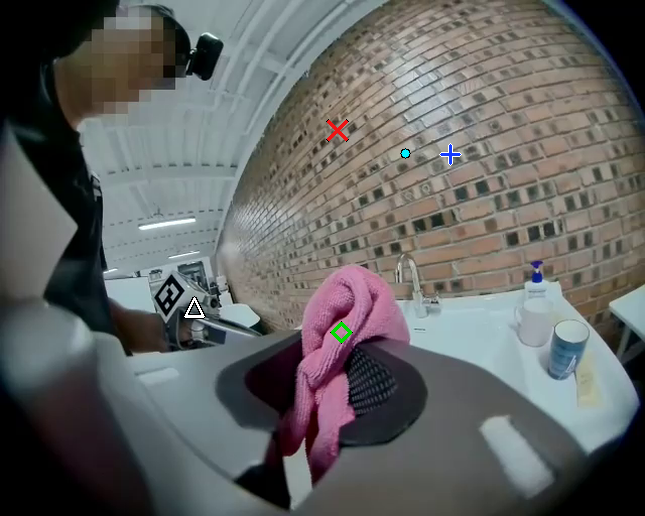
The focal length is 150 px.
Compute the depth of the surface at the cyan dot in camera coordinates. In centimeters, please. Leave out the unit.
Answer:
48.3
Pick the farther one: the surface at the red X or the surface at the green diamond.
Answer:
surface at the red X
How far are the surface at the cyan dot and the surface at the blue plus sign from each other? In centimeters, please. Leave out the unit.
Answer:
17.0
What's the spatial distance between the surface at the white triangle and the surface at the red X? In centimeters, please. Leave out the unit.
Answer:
92.8
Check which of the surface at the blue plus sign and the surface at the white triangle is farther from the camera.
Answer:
surface at the blue plus sign
